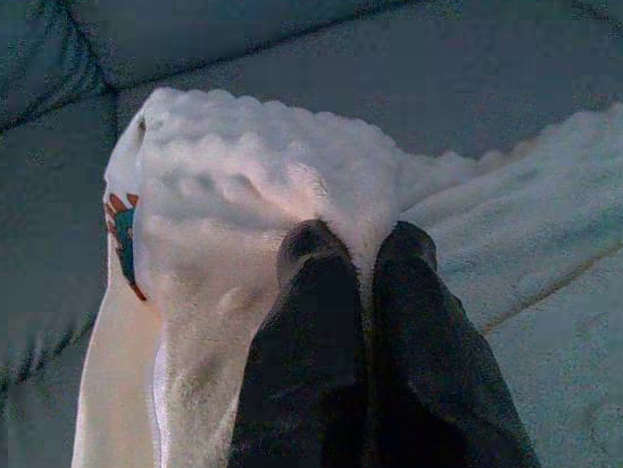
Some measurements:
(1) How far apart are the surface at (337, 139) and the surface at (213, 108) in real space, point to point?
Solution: Close to 5.3 centimeters.
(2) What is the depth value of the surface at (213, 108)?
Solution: 15.9 centimeters or so.
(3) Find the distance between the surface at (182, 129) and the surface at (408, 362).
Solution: They're about 11.9 centimeters apart.
